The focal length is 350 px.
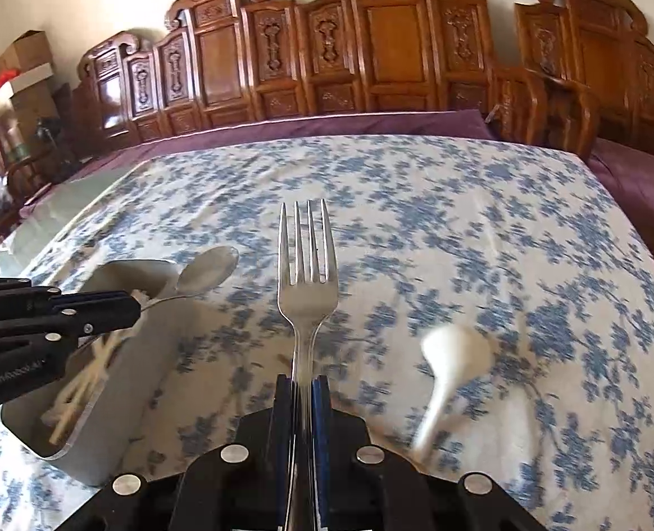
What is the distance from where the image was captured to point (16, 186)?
1.208m

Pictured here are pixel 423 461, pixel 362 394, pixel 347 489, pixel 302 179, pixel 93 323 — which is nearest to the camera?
pixel 347 489

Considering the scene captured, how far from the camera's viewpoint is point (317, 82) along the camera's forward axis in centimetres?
117.4

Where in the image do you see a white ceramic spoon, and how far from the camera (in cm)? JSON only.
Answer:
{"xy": [452, 361], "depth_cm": 21.6}

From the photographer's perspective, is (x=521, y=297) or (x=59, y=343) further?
(x=521, y=297)

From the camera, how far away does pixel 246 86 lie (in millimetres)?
1247

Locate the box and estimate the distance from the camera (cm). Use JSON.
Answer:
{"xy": [123, 411], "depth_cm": 20.8}

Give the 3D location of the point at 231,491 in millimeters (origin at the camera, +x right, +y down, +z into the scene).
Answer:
(-21, 50, 63)

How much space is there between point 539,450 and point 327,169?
462 mm

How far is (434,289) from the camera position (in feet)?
0.982

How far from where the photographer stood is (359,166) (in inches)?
20.54

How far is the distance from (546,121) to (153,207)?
778mm

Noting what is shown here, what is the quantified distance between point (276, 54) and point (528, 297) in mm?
1277

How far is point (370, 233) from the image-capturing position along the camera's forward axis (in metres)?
0.377

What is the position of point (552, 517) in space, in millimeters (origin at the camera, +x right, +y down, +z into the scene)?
(144, 147, 135)

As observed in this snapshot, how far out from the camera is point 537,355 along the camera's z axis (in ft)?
0.753

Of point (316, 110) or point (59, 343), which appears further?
point (316, 110)

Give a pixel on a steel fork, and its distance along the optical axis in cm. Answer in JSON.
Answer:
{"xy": [307, 282], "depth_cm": 15.3}

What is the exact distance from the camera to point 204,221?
45.4 centimetres

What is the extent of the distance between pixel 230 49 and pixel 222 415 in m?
1.425
